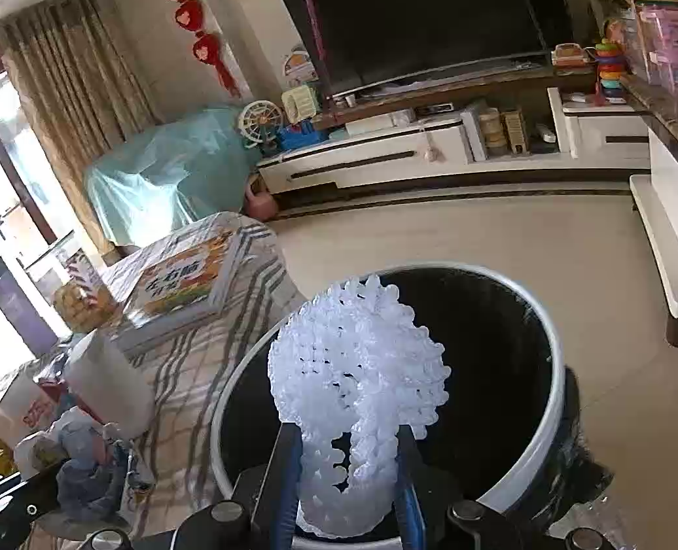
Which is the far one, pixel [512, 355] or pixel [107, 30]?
Looking at pixel [512, 355] and pixel [107, 30], the one further back is pixel [107, 30].
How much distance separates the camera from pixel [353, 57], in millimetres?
The distance from the camera to pixel [353, 57] comes out to 1652mm.
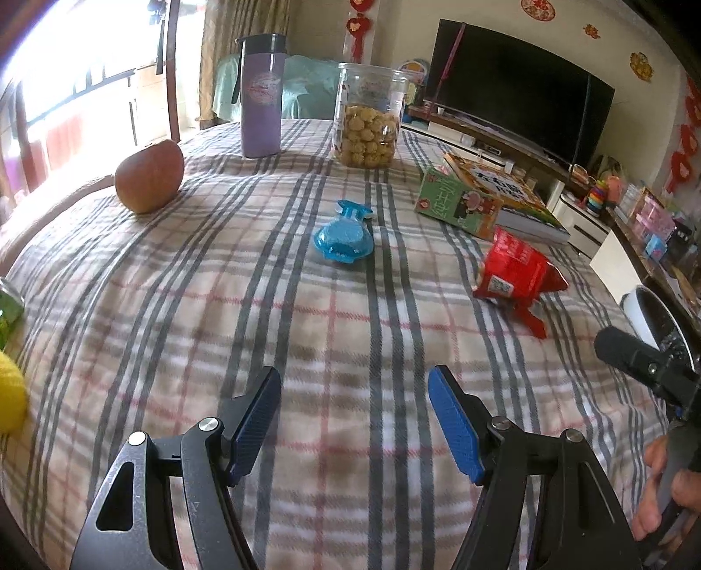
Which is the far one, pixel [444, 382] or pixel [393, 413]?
Looking at pixel [444, 382] and pixel [393, 413], the one further back is pixel [393, 413].
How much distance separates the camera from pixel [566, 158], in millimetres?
The distance from the camera to pixel [566, 158] comes out to 1102mm.
